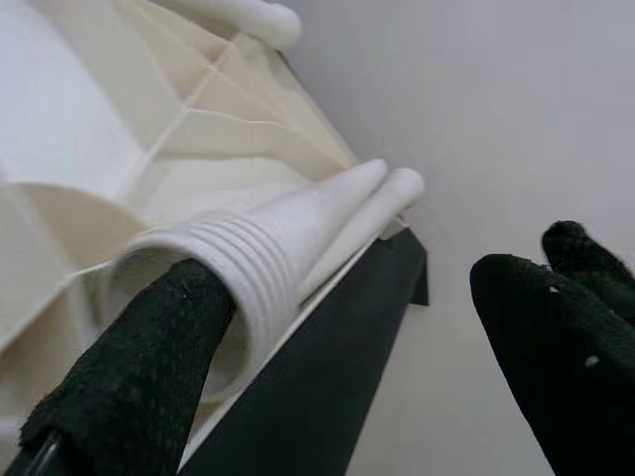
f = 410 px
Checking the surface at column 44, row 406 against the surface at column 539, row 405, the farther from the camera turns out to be the surface at column 539, row 405.
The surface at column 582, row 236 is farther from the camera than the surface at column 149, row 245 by 116 mm.
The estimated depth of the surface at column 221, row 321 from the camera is 83 mm.
